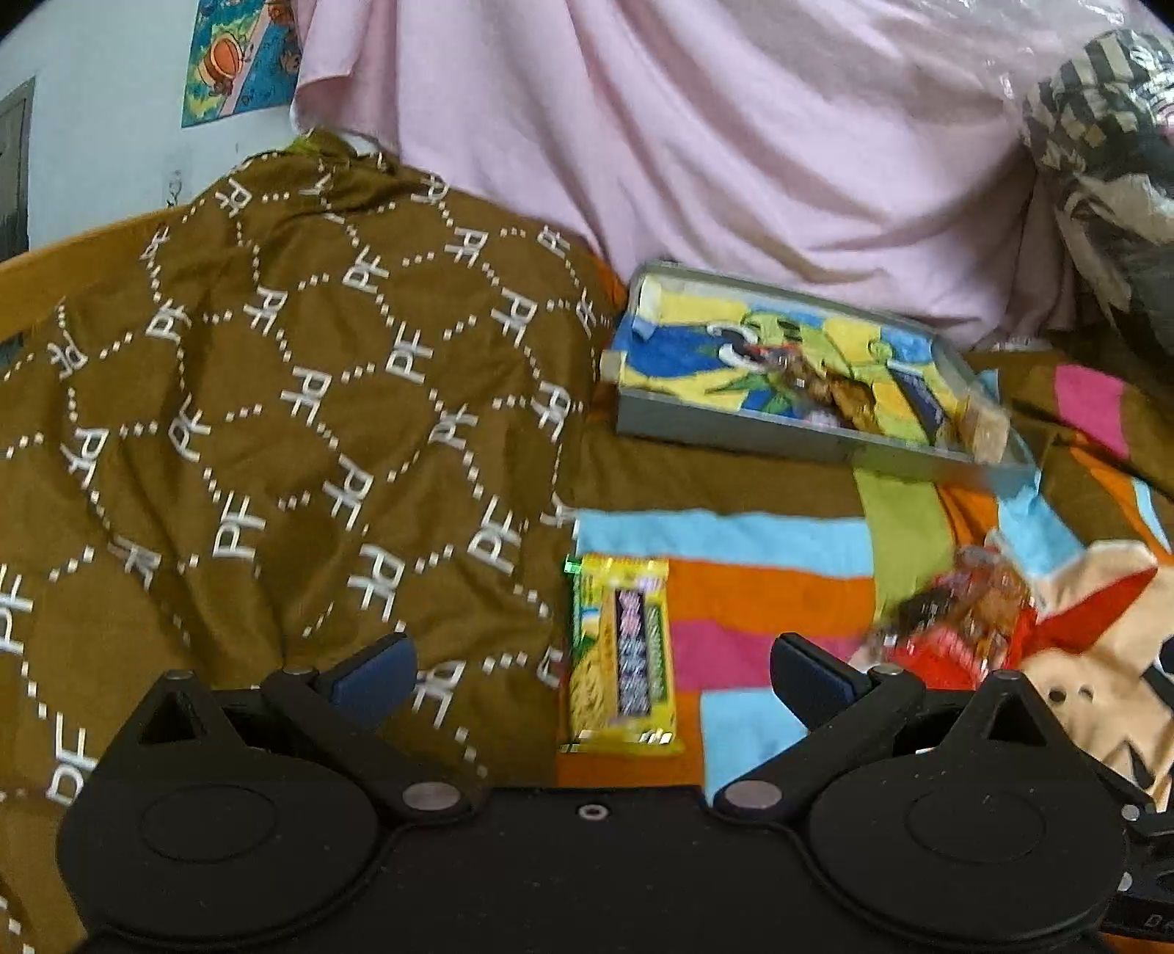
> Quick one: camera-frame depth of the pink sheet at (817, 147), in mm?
451
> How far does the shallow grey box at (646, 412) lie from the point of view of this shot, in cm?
36.4
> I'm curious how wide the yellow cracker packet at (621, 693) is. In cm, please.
5.1
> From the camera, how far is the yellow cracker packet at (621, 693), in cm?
25.3
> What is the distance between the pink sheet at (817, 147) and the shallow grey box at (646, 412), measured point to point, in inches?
15.0
